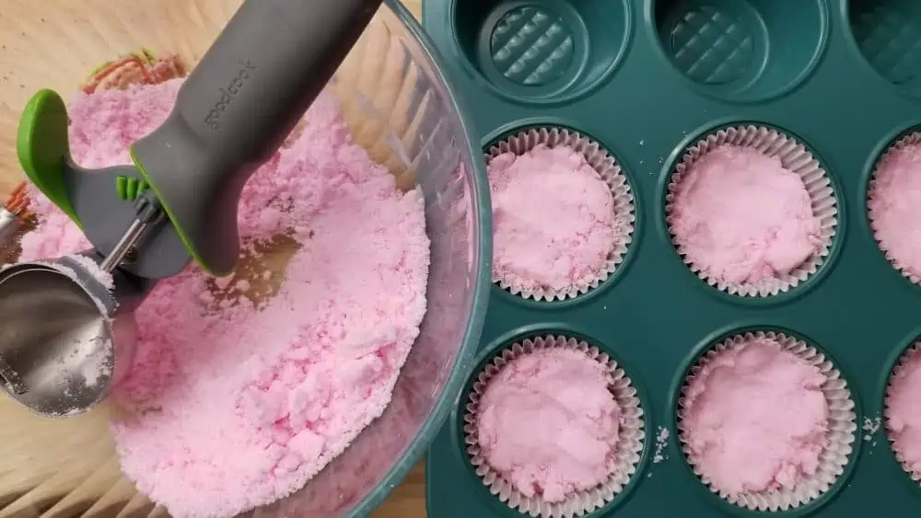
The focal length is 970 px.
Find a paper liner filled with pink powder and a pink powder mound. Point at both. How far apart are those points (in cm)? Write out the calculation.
Paper liner filled with pink powder: pixel (766, 421), depth ≈ 37.3 cm
Pink powder mound: pixel (744, 216), depth ≈ 38.4 cm
Difference across the image ≈ 8.0 cm
Depth difference = 38.4 - 37.3 = 1.1 cm
Total distance = √(difference across the image² + depth difference²) = √(8.0² + 1.1²) = 8.1 cm
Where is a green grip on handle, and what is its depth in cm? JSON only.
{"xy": [45, 148], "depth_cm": 30.3}
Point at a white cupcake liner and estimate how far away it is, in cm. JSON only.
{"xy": [834, 429], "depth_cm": 37.4}
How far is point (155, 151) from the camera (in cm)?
28.3
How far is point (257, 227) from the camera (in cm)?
34.3
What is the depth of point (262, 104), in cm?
27.0
